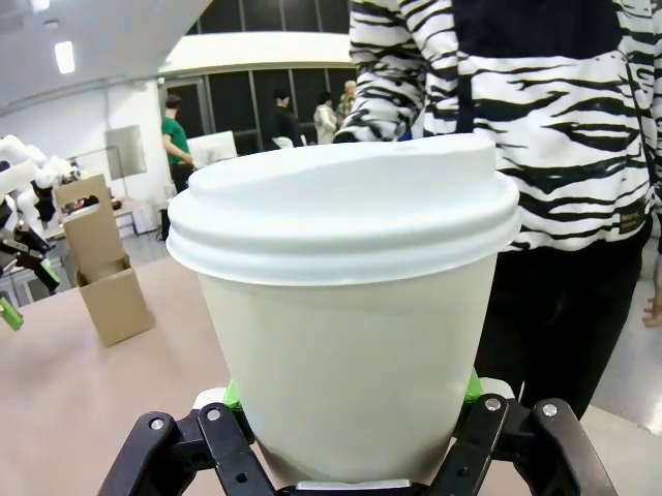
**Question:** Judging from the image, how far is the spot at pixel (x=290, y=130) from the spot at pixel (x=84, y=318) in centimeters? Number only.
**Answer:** 431.0

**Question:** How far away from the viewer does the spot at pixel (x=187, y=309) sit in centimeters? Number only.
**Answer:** 53.1

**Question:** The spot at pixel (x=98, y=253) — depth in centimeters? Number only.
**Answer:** 49.8

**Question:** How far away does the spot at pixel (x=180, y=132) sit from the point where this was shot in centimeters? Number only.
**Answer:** 383.3

